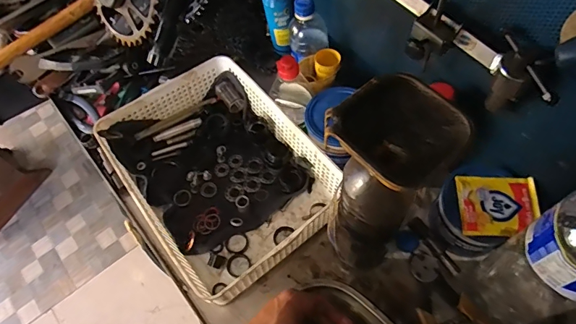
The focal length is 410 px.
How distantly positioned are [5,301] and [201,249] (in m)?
1.245

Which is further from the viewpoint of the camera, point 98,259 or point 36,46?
point 98,259

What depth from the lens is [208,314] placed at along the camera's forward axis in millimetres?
558

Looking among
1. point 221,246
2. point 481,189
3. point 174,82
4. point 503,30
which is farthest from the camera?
point 174,82

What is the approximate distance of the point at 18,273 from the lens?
1.459 meters

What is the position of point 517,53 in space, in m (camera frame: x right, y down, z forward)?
(0.224, -0.107, 0.402)

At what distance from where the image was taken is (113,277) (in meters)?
1.456

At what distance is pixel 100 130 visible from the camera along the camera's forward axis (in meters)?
0.608

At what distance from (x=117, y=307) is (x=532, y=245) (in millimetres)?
1399

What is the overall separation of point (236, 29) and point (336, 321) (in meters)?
0.525

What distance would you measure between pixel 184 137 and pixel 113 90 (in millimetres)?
165

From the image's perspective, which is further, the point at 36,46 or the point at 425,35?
the point at 36,46

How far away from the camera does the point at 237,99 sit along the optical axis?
27.30 inches

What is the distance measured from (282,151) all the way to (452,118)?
0.353 meters

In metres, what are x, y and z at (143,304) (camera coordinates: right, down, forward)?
(-0.499, 0.494, 1.420)

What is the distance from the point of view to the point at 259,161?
0.662m

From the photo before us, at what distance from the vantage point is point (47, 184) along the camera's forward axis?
167.0cm

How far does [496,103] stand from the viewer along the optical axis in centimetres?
47.2

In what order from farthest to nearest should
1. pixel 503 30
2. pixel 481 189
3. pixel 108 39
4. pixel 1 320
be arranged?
pixel 1 320, pixel 108 39, pixel 481 189, pixel 503 30

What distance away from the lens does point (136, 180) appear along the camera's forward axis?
0.646 m

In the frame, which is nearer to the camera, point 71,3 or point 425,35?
point 425,35

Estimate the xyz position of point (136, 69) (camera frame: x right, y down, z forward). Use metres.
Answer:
(-0.268, -0.164, 0.726)

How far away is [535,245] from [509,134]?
0.562ft
